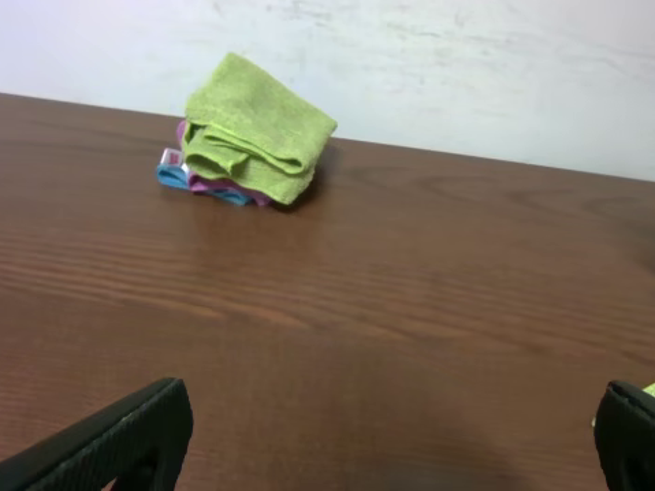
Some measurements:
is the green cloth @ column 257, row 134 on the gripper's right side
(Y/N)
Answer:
N
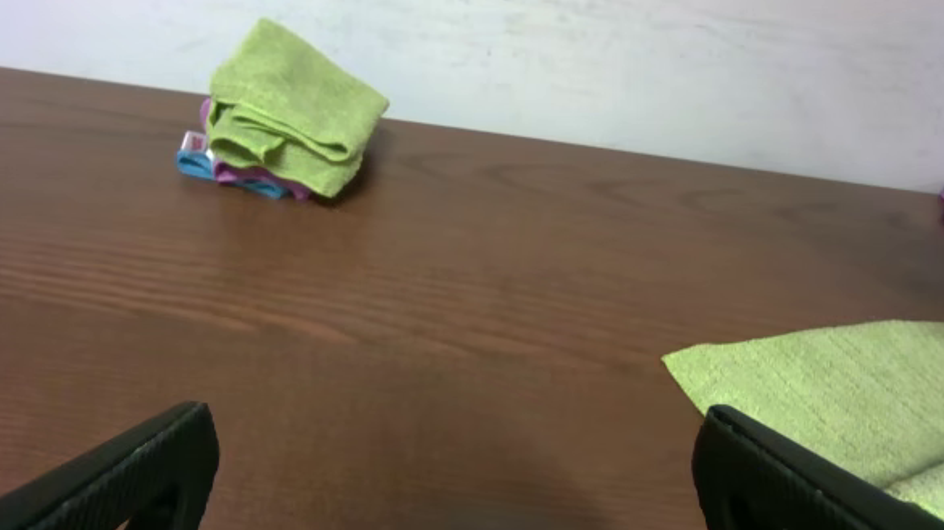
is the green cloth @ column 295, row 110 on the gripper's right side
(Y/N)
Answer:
N
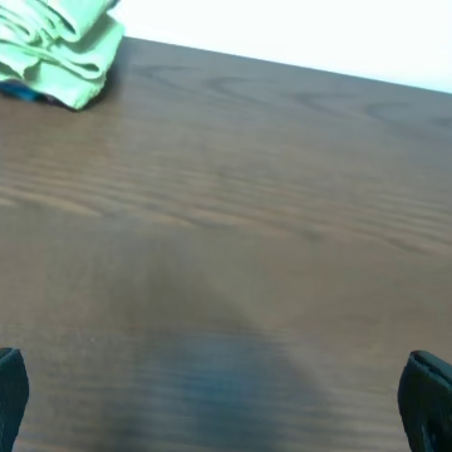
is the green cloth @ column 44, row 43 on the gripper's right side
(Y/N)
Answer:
N
